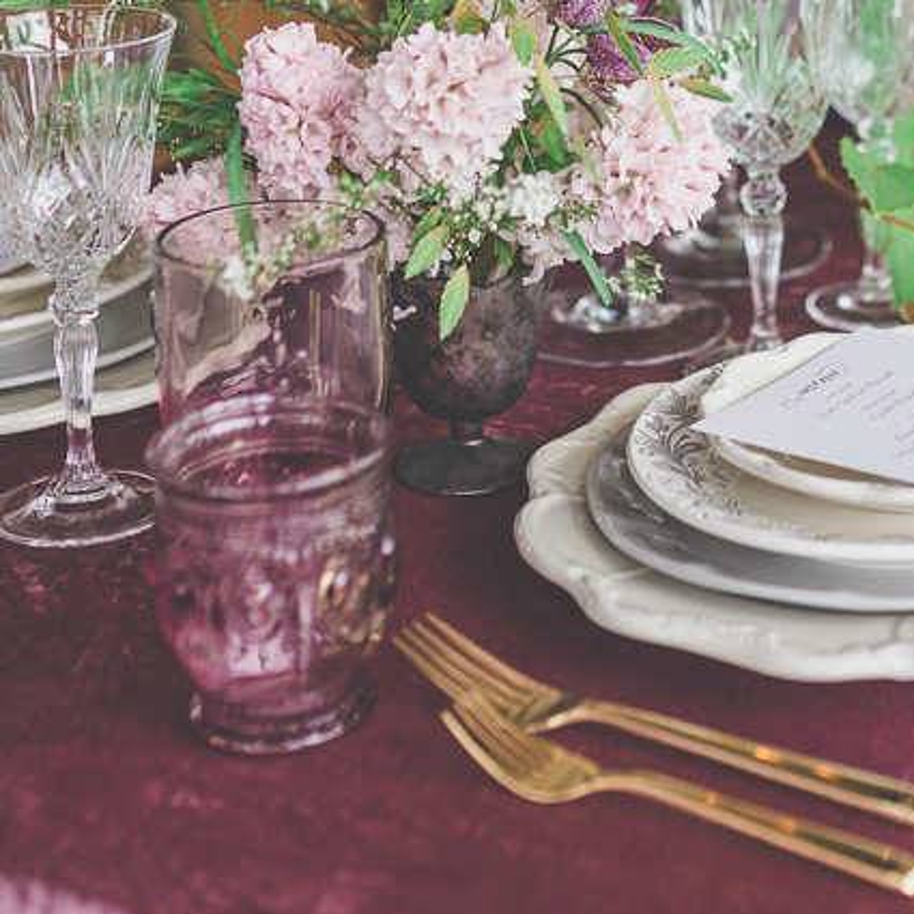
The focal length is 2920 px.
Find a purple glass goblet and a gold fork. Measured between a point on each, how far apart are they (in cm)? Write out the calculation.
Purple glass goblet: at (272, 564), depth ≈ 106.5 cm
Gold fork: at (635, 721), depth ≈ 110.4 cm
Gap across the image ≈ 14.4 cm
Depth gap = 110.4 - 106.5 = 3.9 cm
Total distance = sqrt(gap across the image^2 + depth gap^2) = sqrt(14.4^2 + 3.9^2) = 14.9 cm
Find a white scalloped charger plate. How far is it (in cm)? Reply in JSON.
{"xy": [876, 637], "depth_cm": 110.3}
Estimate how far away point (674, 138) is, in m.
1.248
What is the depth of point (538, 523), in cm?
119.1
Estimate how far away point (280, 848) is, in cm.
105.4
